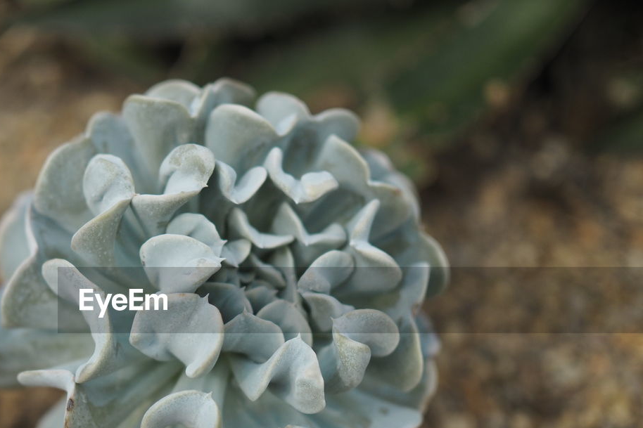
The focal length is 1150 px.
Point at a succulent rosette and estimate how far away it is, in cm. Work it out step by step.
Position in the image: (237, 313)
Edge pixels: (24, 195), (421, 417)
Size in the image = sqrt((421 - 24)**2 + (417 - 195)**2) = 455 px
Actual size ~ 14.5 cm
Depth = focal length * actual size / size in the image = 1150 * 14.5 / 455 = 36.6 cm
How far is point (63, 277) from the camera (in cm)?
35.3
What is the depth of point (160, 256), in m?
0.35
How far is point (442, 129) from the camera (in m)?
0.48
